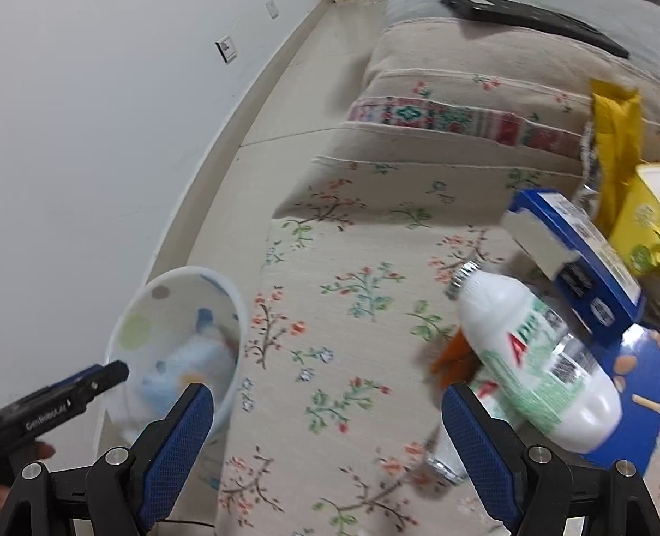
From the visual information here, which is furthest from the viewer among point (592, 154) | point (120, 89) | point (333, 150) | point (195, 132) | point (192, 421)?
point (195, 132)

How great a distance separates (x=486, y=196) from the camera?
21.9cm

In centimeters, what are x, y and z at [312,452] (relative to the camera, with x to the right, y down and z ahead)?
(-1.1, 11.3, 18.5)

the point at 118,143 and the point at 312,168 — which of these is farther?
the point at 118,143

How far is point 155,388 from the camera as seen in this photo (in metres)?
0.35

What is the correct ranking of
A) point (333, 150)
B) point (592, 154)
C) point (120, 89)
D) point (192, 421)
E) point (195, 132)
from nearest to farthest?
1. point (192, 421)
2. point (592, 154)
3. point (333, 150)
4. point (120, 89)
5. point (195, 132)

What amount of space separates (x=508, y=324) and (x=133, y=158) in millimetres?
781

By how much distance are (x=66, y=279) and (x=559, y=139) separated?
730 mm

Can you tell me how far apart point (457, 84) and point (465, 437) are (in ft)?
0.66

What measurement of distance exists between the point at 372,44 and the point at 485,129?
1.33 meters

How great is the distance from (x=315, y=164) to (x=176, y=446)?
227mm

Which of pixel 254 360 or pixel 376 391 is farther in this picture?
pixel 254 360

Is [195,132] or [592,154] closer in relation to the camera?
[592,154]

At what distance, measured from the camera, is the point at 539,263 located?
14.9 cm

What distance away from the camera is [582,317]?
130 millimetres

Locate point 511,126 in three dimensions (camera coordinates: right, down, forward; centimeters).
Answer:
(11.8, -9.6, 18.5)

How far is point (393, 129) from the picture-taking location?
0.21 m

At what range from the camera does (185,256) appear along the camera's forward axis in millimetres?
792

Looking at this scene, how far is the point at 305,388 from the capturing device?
0.685 ft

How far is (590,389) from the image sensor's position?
11.5cm

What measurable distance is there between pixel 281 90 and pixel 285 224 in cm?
109.4

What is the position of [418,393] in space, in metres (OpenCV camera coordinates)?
(0.053, 0.075, 0.187)

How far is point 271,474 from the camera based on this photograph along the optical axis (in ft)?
0.60
